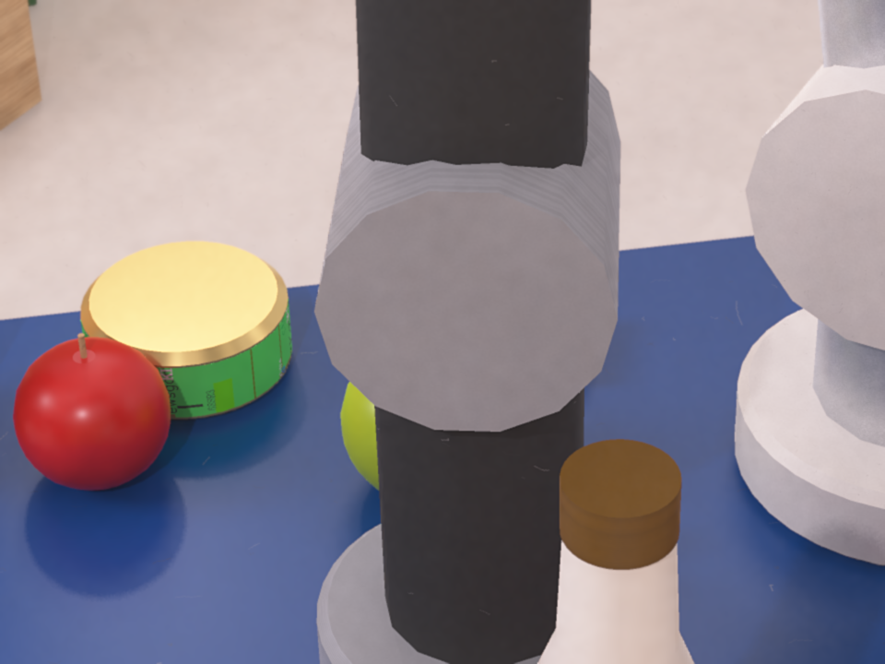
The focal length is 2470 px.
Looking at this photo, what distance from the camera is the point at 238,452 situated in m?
0.984

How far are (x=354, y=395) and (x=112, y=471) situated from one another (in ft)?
0.320

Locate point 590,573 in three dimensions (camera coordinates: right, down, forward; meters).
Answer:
(0.037, 0.060, 0.612)

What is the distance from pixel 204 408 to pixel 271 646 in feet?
0.437

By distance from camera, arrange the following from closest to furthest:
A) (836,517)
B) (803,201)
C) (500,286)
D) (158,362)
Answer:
(500,286)
(803,201)
(836,517)
(158,362)

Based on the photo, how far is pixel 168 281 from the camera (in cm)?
101.9

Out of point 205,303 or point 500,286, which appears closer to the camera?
point 500,286

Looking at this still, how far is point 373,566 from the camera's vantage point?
2.875 feet

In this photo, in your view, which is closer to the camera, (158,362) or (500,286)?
(500,286)

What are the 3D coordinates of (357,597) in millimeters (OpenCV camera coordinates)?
(-30, 93, 864)

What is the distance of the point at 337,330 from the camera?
735 millimetres

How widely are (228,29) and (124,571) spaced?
1.765 m

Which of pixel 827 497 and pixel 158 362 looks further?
pixel 158 362

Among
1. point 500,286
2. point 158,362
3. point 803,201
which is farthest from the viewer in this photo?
point 158,362

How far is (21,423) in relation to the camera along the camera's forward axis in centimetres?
94.5

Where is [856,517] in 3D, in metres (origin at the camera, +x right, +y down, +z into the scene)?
(0.152, 0.068, 0.907)

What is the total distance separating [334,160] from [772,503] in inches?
60.23

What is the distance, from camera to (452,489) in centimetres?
78.8

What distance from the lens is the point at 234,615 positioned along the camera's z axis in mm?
909

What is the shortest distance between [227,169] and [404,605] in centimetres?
162.0

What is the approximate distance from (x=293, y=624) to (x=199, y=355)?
0.131 metres

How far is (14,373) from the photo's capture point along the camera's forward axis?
1.029 m

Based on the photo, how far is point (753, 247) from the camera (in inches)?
42.81
